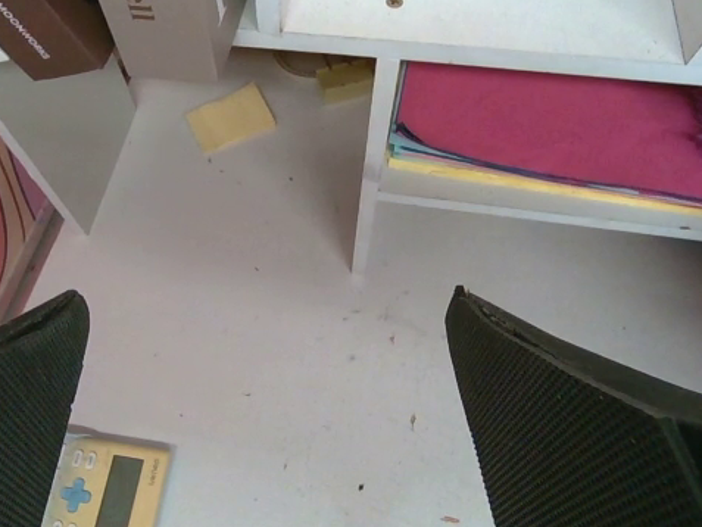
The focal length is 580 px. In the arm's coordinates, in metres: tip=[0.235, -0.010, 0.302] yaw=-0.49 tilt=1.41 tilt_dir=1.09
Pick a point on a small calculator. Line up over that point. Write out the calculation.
Small calculator: pixel (100, 514)
Going straight down, the gripper lands at: (299, 472)
Error right in the picture ≈ -0.134 m
Error up in the picture ≈ -0.026 m
Picture right, in the arm's axes = (cos(yaw), sin(yaw)) = (cos(-0.49), sin(-0.49)) = (0.882, -0.471)
Picture up, in the arm's axes = (-sin(yaw), cos(yaw)) = (0.471, 0.882)
Move = error right * picture right + error up * picture up = -0.134 * (0.882, -0.471) + (-0.026) * (0.471, 0.882) = (-0.130, 0.040) m
Goal = tip + move = (0.235, -0.010) + (-0.130, 0.040) = (0.105, 0.030) m
Distance to move = sqrt((-0.130)^2 + 0.040^2) = 0.136 m
Lined up before moving (within 0.02 m)? 0.136 >= 0.02, so no
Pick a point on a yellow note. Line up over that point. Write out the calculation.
Yellow note: pixel (234, 118)
Going straight down, the gripper lands at: (299, 472)
Error right in the picture ≈ -0.052 m
Error up in the picture ≈ 0.319 m
Picture right, in the arm's axes = (cos(yaw), sin(yaw)) = (cos(-0.49), sin(-0.49)) = (0.882, -0.471)
Picture up, in the arm's axes = (-sin(yaw), cos(yaw)) = (0.471, 0.882)
Move = error right * picture right + error up * picture up = -0.052 * (0.882, -0.471) + 0.319 * (0.471, 0.882) = (0.104, 0.306) m
Goal = tip + move = (0.235, -0.010) + (0.104, 0.306) = (0.339, 0.296) m
Distance to move = sqrt(0.104^2 + 0.306^2) = 0.323 m
Lined up before moving (within 0.02 m)? 0.323 >= 0.02, so no
